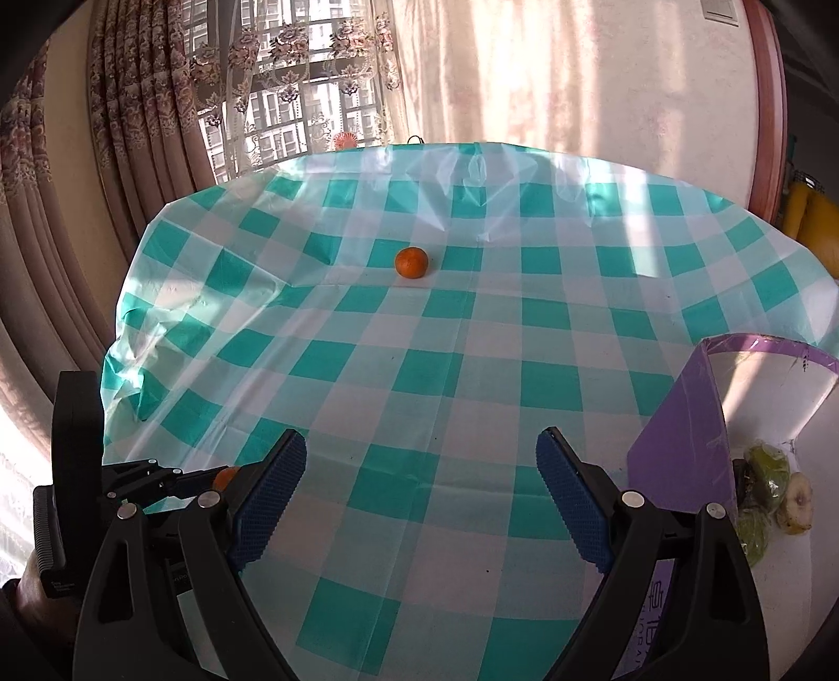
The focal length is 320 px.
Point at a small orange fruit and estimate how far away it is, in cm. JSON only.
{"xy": [412, 261], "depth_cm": 41.1}
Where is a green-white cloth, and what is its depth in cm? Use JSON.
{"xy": [420, 551], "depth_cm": 17.7}
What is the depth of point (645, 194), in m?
0.37
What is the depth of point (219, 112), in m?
0.70
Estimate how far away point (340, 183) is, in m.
0.50
